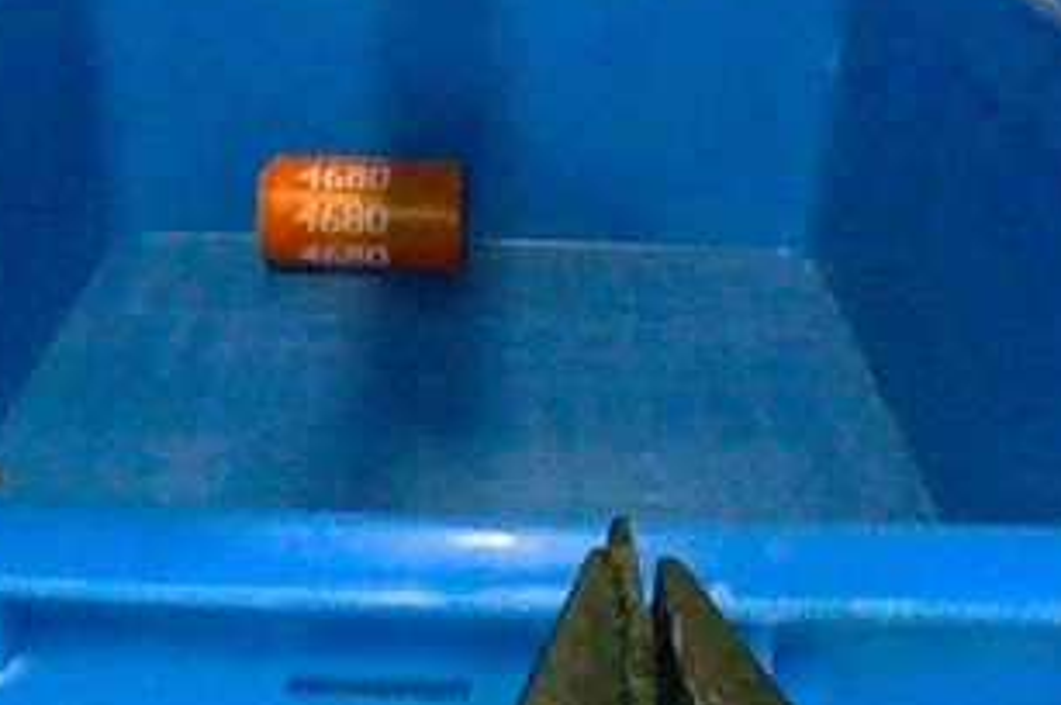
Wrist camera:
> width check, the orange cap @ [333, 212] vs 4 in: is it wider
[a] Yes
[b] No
[b]
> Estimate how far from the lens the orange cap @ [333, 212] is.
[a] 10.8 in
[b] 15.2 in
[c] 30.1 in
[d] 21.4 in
[d]
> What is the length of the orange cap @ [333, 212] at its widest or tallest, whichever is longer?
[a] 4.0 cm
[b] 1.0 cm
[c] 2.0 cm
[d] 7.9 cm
[d]
